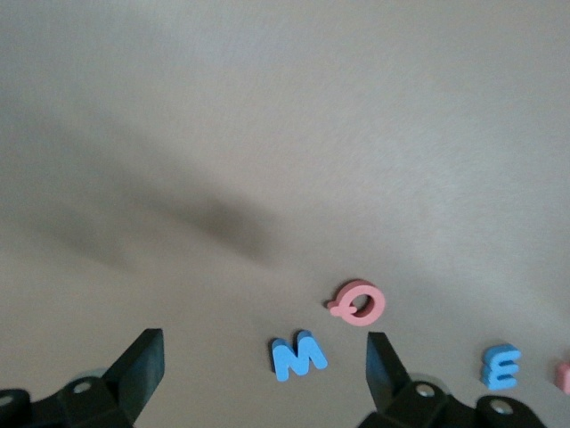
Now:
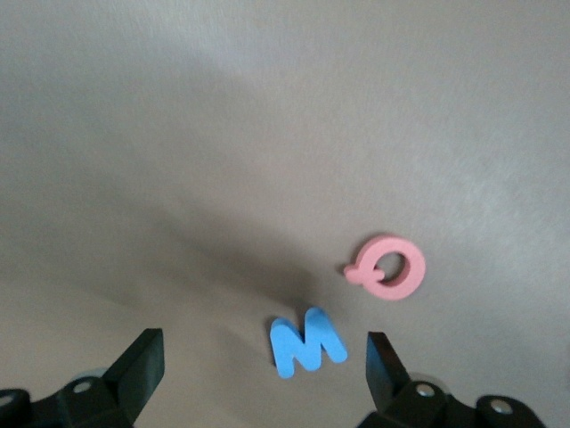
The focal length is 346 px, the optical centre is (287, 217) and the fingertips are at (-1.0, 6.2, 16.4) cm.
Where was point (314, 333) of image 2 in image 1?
[304, 349]
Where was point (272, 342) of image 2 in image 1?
[273, 356]
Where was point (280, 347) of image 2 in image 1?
[278, 359]
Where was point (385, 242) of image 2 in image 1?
[358, 287]
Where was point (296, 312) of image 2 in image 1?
[290, 334]
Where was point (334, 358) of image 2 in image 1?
[318, 366]
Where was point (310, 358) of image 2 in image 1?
[301, 366]
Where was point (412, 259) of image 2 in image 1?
[376, 298]
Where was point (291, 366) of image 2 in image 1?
[287, 372]
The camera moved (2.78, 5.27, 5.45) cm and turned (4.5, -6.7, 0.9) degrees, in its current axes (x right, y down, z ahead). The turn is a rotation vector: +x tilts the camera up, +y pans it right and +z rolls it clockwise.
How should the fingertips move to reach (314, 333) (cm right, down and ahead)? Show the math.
In image 1: (304, 349)
Lens distortion: small
Corrected for the turn = (304, 349) rotated by (-4.5, 6.7, -0.9) degrees = (349, 383)
Parallax in y = 383 - 333 = 50 px
Pixels from centre = 383 - 217 = 166 px
Depth = (focal length * move down - pixels from centre * move ahead) / parallax = (346 * 5.27 - 166 * 5.45) / 50 = (1823.42 - 904.7) / 50 = 918.72 / 50 = 18.4 cm
Right of the camera = (x - centre x) * depth / focal length = (314 - 287) * 18.4 / 346 = 1.4 cm
Down from the camera = (y - centre y) * depth / focal length = (333 - 217) * 18.4 / 346 = 6.2 cm
Offset = (right, down, depth) - fingertips = (1.4, 6.2, 18.4) - (-1.0, 6.2, 16.4) = (2.4, 0.0, 2.0) cm
If I closed now, would that point be between the fingertips? no
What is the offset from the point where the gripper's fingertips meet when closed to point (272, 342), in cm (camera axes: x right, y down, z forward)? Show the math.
In image 1: (273, 356)
Lens distortion: small
Corrected for the turn = (273, 356) rotated by (-4.5, 6.7, -0.9) degrees = (316, 389)
Parallax in y = 389 - 342 = 47 px
Pixels from centre = 389 - 217 = 172 px
Depth = (focal length * move down - pixels from centre * move ahead) / parallax = (346 * 5.27 - 172 * 5.45) / 47 = (1823.42 - 937.4) / 47 = 886.02 / 47 = 18.9 cm
Right of the camera = (x - centre x) * depth / focal length = (272 - 287) * 18.9 / 346 = -0.8 cm
Down from the camera = (y - centre y) * depth / focal length = (342 - 217) * 18.9 / 346 = 6.8 cm
Offset = (right, down, depth) - fingertips = (-0.8, 6.8, 18.9) - (-1.0, 6.2, 16.4) = (0.2, 0.6, 2.5) cm
If I closed now, would that point be between the fingertips? no
